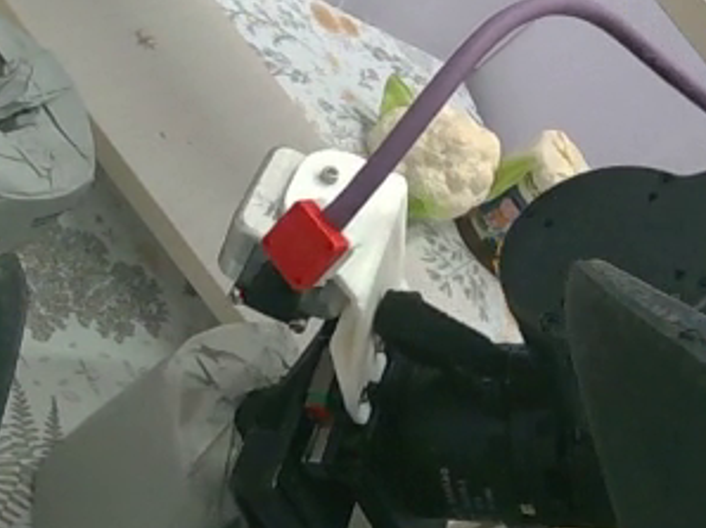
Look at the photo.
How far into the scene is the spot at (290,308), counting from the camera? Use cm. 27.0 centimeters
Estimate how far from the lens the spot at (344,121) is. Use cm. 85.9 centimeters
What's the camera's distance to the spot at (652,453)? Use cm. 12.0 centimeters
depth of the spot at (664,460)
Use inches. 4.6 inches
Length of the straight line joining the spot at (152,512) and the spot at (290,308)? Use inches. 6.0 inches
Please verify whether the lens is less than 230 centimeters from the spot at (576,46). yep
